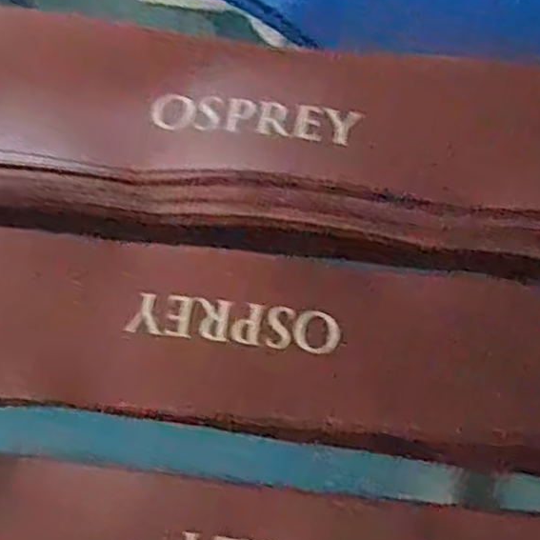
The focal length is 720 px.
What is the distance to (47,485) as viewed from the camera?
1.332 feet

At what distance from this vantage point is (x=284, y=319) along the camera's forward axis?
1.428ft

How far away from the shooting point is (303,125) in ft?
1.462

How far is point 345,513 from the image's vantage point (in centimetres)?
40.0

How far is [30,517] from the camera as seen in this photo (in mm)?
405

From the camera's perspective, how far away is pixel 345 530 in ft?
1.308

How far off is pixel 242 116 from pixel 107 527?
25.6 centimetres

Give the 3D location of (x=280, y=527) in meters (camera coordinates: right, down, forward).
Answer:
(0.007, 0.143, 0.391)

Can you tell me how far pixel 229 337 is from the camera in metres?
0.430

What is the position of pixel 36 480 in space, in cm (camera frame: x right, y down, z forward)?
(-13.1, 12.0, 40.7)

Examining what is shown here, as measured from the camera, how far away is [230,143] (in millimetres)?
488

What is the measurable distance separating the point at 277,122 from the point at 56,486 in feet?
0.817

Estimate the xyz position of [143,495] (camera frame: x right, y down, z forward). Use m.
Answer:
(-0.071, 0.129, 0.405)

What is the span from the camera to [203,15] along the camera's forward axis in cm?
59.7
